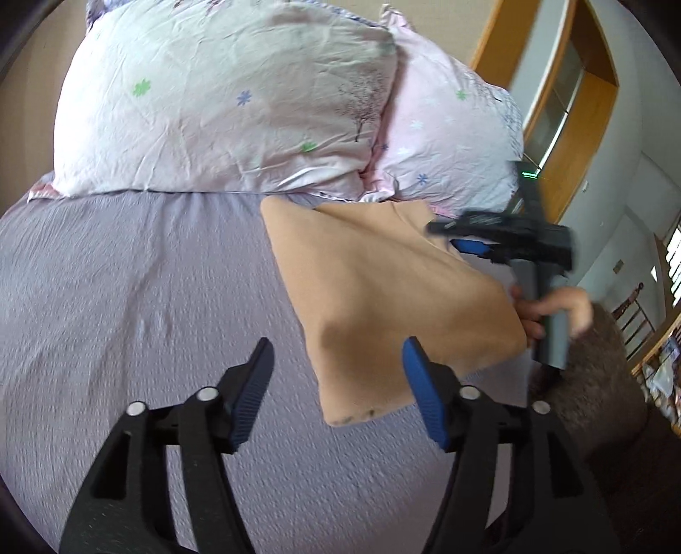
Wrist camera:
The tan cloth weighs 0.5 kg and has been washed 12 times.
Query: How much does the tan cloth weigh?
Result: The tan cloth weighs 0.5 kg.
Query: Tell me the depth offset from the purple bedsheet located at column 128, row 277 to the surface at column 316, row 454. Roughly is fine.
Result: -0.04 metres
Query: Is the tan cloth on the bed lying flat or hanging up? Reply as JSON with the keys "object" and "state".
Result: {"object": "tan cloth", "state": "lying flat"}
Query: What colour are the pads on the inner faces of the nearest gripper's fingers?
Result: The pads are blue.
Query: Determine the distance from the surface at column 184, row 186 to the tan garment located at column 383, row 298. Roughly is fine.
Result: 0.27 metres
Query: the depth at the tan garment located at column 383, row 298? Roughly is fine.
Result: 0.19 metres
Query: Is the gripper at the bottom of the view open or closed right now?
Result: The gripper is open.
